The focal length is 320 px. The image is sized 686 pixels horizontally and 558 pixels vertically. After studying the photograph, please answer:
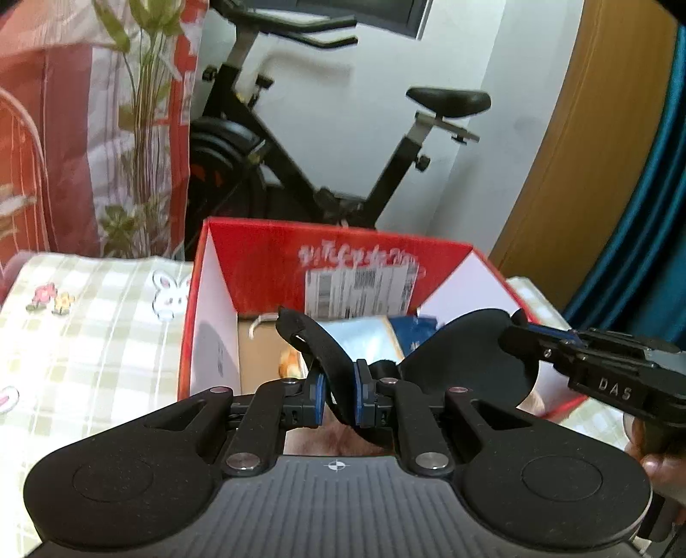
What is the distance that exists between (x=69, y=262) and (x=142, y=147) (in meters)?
0.358

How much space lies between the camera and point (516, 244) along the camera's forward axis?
0.685m

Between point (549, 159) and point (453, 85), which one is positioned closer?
point (549, 159)

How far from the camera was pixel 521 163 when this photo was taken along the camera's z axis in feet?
2.333

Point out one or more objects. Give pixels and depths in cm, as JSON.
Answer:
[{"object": "open red cardboard box", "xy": [343, 262], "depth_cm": 33.3}, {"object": "exercise bike", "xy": [299, 172], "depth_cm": 94.0}]

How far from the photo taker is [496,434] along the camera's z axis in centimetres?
6.4

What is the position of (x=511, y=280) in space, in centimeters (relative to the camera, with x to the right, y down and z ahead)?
(37.6, -2.1, 61.9)

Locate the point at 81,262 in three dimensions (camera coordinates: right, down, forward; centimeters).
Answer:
(-37.5, -4.2, 35.9)

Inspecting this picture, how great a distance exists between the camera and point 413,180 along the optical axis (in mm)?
1198

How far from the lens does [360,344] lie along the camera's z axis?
0.314 metres

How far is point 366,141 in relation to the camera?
3.654 feet

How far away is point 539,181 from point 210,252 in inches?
27.36

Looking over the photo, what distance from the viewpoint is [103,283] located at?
34.2cm

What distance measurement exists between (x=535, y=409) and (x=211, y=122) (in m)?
1.013

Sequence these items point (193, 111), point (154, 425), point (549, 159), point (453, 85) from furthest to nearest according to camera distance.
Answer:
point (453, 85)
point (193, 111)
point (549, 159)
point (154, 425)

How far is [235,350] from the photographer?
0.957 feet

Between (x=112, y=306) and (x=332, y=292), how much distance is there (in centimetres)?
27.0

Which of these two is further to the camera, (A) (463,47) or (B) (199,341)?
(A) (463,47)
